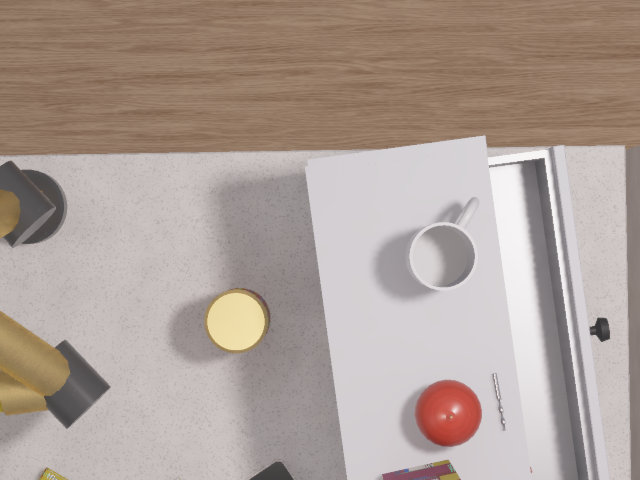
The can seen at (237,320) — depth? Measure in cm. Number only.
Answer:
199
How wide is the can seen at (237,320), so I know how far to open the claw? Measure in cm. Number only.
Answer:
8
